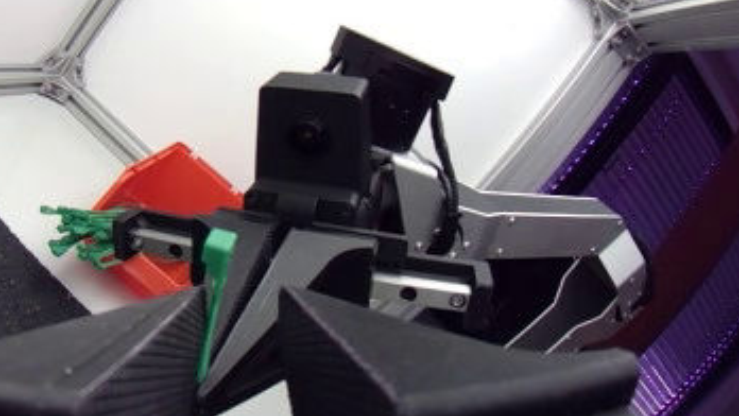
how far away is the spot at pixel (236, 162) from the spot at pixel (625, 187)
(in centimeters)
241.1 centimeters
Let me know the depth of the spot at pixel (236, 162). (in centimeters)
78.2 centimeters
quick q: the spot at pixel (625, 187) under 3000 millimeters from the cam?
yes
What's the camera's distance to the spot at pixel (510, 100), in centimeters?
77.3 centimeters
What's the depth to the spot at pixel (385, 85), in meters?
0.246 meters
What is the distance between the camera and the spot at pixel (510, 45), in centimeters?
75.0 centimeters
